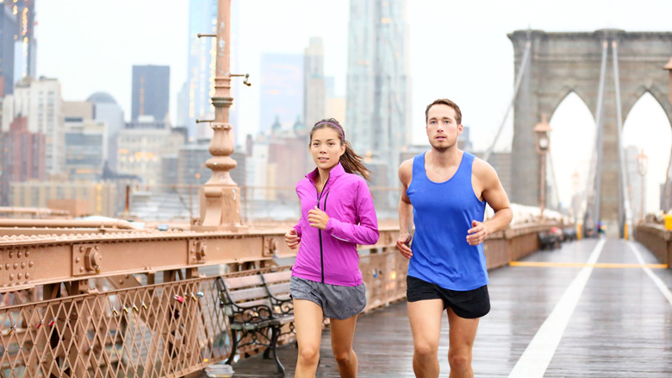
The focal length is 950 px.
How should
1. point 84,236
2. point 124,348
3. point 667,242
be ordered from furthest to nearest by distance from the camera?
point 667,242, point 124,348, point 84,236

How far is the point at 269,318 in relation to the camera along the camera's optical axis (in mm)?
8523

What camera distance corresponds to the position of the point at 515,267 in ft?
88.9

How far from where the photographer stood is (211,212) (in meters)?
10.8

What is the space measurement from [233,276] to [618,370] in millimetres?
3624

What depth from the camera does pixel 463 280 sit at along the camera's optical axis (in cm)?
531

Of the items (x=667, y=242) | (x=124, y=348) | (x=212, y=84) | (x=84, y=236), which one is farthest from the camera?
(x=667, y=242)

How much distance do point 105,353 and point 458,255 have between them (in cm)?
269

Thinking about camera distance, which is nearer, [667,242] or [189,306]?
[189,306]

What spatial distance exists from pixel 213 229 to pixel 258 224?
4095 centimetres

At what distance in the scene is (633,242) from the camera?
59719mm

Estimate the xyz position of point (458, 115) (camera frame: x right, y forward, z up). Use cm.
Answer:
(71, 548, 42)

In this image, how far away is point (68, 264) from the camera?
244 inches

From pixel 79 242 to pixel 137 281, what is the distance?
2.84 metres

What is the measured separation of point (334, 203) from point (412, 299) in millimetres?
711

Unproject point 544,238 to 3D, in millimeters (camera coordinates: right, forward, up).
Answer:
(9103, 41656, -2167)

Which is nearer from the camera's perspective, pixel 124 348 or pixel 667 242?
pixel 124 348

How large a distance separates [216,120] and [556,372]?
15.8 feet

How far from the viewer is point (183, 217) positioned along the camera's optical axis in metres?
62.9

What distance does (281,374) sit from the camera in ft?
26.8

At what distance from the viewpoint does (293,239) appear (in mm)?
5707

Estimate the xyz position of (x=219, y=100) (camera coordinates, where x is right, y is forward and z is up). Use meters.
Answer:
(-1.32, 10.73, 0.99)
